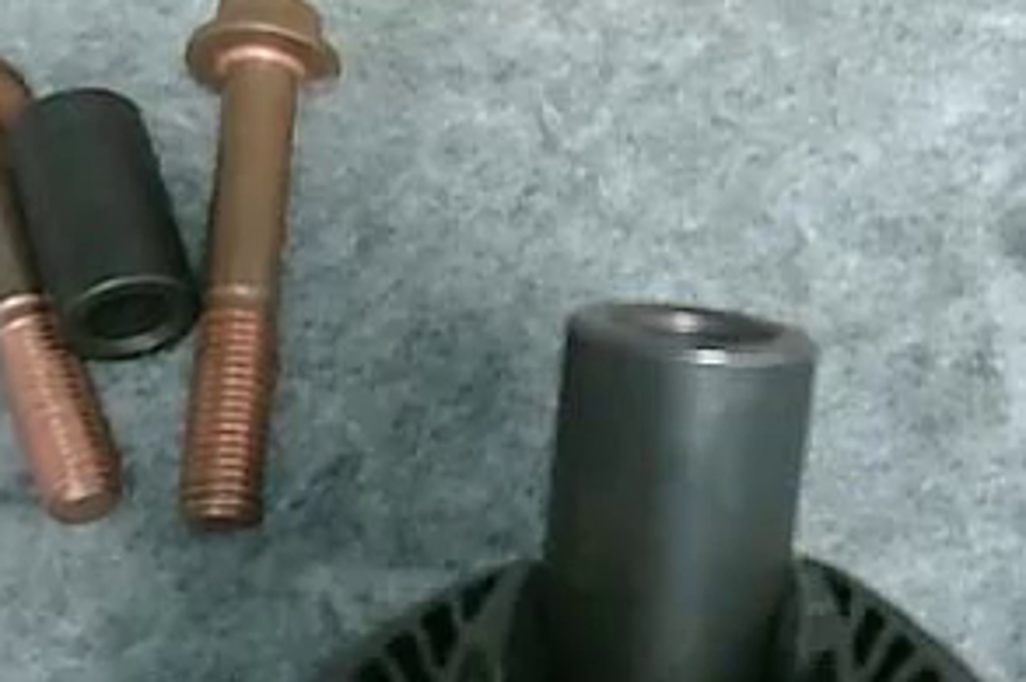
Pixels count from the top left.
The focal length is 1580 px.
[request] What length does the spare sleeve located at (103, 222) have? Use centimetres. Just the number.
[reply] 3.8
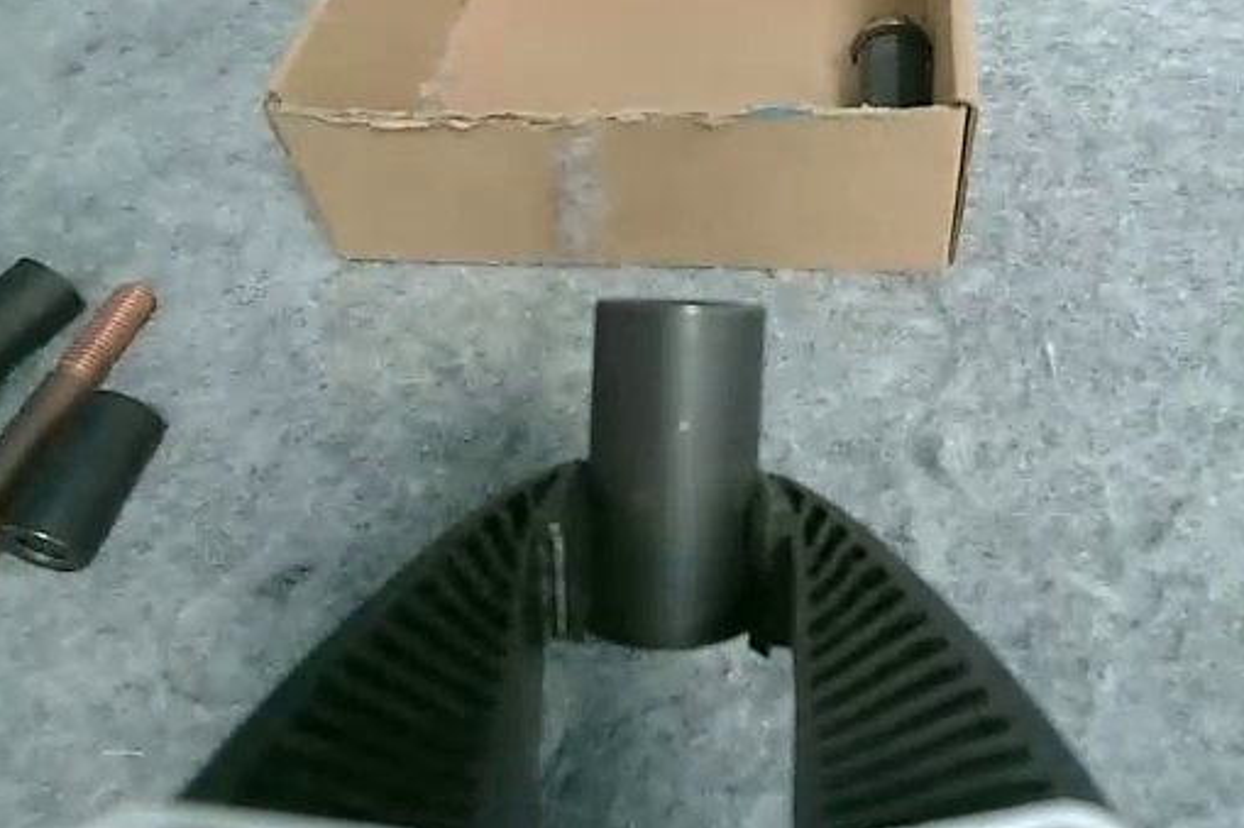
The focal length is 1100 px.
[request] What length does the dark sleeve located at (678, 411) have? Use centimetres. Just the number.
[reply] 3.4
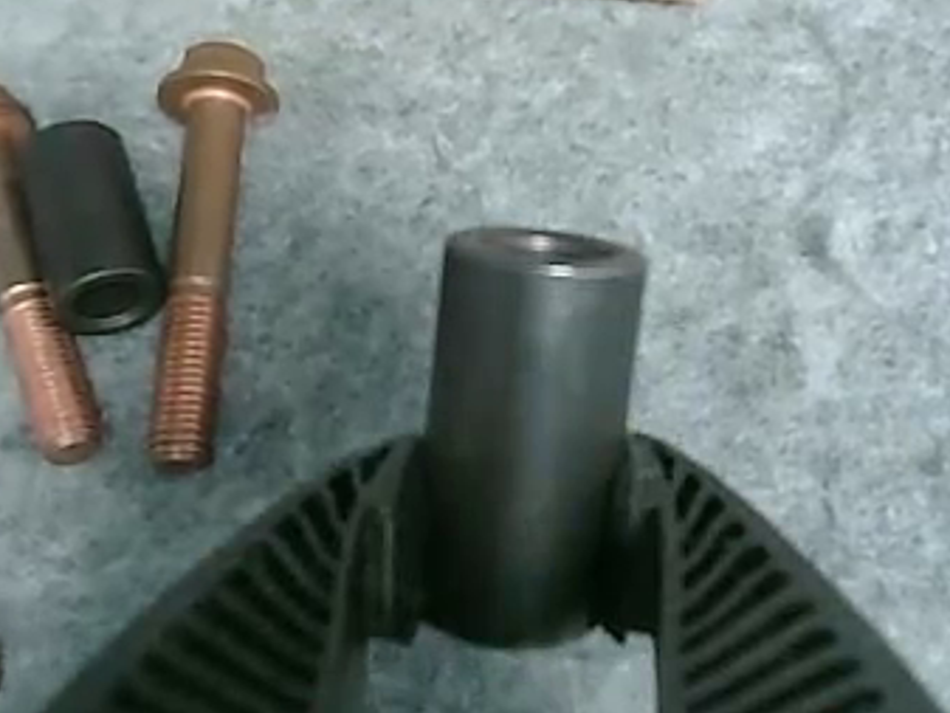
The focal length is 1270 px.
[request] What length does the loose sleeve located at (94, 221) have? Use centimetres. Just the number.
[reply] 3.8
